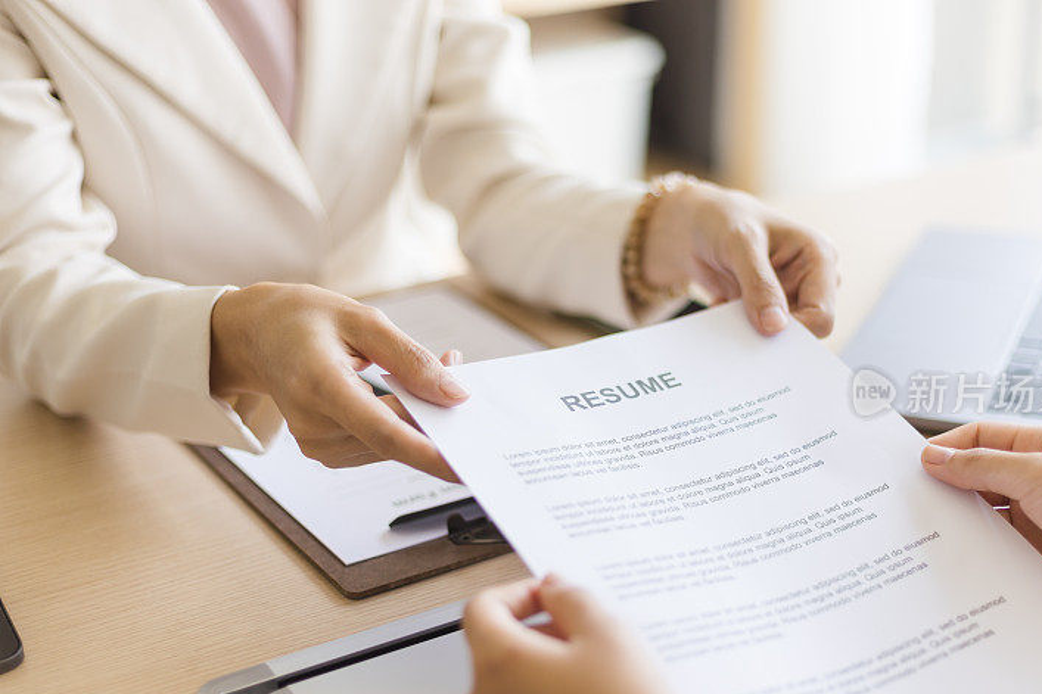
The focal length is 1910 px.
The brown clipboard at column 425, row 551 sits 96.4 cm from the camera.
By my estimate, the resume document is 85.5 cm from the camera.
